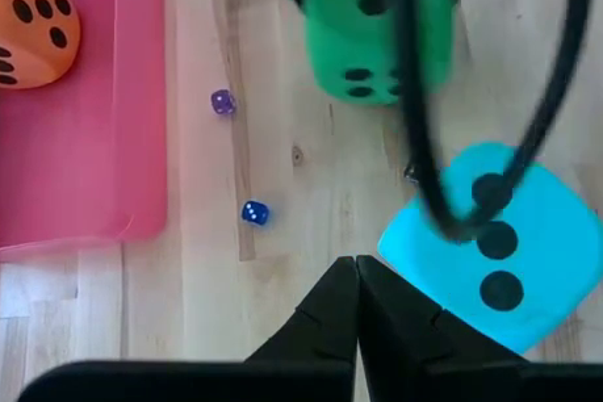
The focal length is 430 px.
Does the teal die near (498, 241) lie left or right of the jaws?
Right, no doubt.
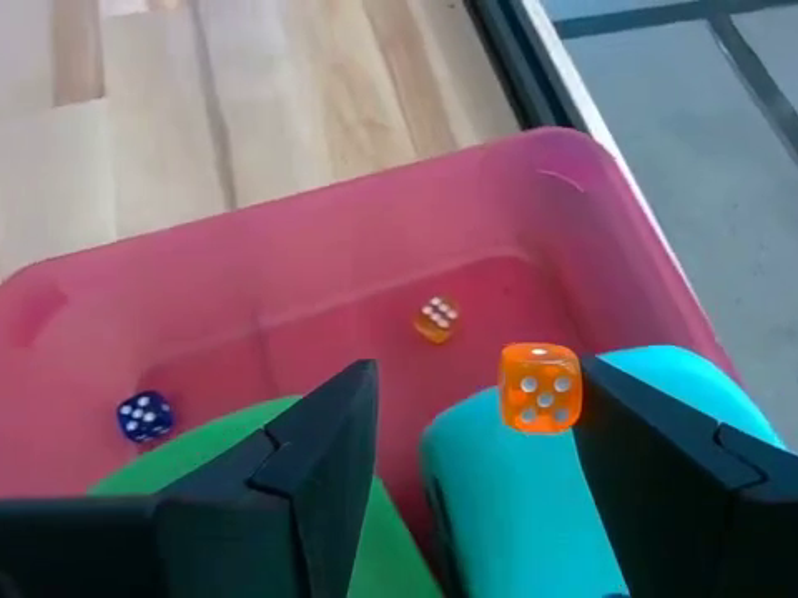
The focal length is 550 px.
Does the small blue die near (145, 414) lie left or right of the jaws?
Left, no doubt.
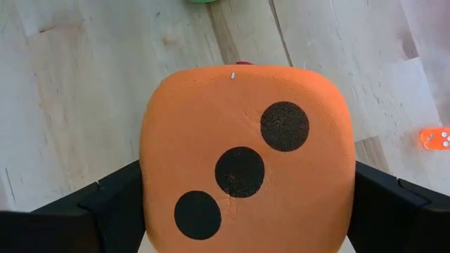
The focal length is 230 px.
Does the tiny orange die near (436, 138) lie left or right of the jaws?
Right, no doubt.
